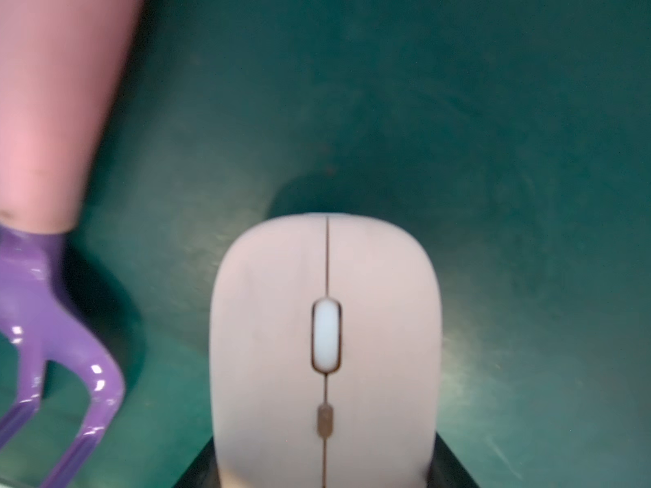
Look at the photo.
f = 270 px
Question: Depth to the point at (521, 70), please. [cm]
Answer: 6.6

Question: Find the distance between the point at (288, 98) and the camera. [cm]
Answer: 7.1

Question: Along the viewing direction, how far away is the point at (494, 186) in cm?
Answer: 7.6

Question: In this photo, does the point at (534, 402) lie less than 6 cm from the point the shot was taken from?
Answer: nope

